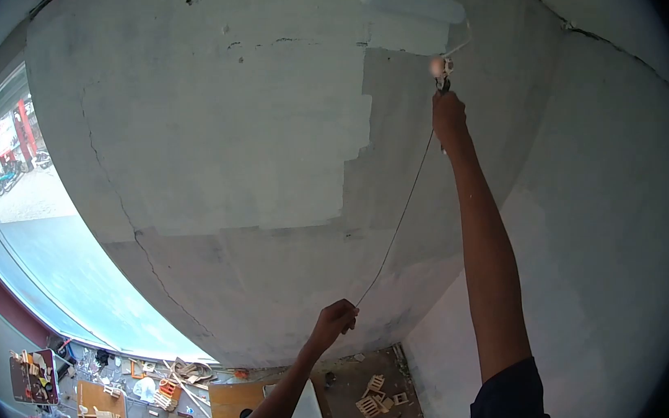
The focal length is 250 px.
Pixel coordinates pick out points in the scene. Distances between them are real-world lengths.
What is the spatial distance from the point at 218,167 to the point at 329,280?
0.641 meters

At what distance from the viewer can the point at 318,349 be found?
442 millimetres

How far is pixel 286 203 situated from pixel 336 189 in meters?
0.139

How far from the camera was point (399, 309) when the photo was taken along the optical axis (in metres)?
1.470

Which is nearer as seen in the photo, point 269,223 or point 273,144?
point 273,144

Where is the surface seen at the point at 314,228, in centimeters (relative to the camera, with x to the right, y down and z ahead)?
(-6.1, 5.9, 77.6)

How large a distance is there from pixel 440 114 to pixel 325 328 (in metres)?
0.462

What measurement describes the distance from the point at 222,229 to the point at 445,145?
2.053ft

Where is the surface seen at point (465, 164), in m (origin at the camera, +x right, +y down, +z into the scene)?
(0.201, -0.066, 0.339)

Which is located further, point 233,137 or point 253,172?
point 253,172

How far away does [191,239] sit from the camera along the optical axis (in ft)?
2.234

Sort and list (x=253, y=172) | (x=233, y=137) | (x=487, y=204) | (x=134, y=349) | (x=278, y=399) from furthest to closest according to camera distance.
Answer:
1. (x=134, y=349)
2. (x=253, y=172)
3. (x=233, y=137)
4. (x=278, y=399)
5. (x=487, y=204)

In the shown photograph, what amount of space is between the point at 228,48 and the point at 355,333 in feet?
5.643

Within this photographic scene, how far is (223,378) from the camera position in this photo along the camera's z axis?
1.725 meters

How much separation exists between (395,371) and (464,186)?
2341 mm

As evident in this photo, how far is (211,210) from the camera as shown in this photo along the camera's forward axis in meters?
0.619

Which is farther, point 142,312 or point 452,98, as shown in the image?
point 142,312

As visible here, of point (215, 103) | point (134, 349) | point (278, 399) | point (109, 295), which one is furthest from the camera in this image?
point (134, 349)

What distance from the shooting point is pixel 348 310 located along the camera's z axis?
0.503 meters

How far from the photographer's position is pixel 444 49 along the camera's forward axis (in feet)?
1.494

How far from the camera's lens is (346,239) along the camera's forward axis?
841 millimetres

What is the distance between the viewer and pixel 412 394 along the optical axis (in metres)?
1.838

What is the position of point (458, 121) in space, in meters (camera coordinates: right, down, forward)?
(0.213, -0.147, 0.369)
